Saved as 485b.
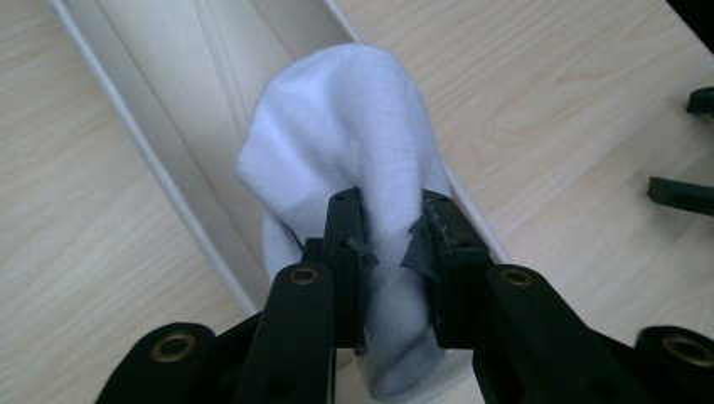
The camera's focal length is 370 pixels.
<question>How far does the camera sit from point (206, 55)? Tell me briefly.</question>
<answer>Around 10.2 inches.</answer>
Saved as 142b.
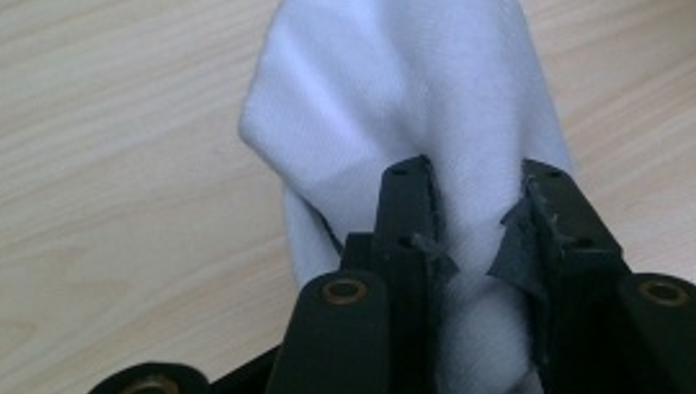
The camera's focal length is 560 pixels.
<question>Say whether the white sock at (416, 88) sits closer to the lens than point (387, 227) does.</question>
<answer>No.</answer>
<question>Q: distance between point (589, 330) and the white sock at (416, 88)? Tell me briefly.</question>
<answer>About 2.2 inches.</answer>
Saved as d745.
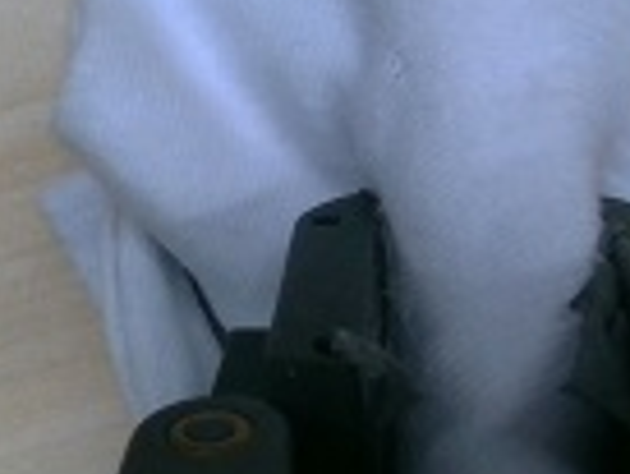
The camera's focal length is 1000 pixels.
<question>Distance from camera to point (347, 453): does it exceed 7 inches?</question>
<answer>No.</answer>
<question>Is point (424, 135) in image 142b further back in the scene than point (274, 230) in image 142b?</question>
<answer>No.</answer>
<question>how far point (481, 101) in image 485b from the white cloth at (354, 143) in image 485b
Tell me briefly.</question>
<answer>It's about 8.1 inches.</answer>
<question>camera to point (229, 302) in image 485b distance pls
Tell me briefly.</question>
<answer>Approximately 9.3 inches.</answer>
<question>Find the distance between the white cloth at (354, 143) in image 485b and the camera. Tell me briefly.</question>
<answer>Roughly 4.5 inches from the viewpoint.</answer>
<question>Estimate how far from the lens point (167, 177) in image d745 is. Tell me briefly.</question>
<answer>I'd estimate 4.5 inches.</answer>
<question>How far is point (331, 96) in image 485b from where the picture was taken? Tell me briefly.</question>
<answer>Point (331, 96) in image 485b sits about 4.9 inches away.</answer>
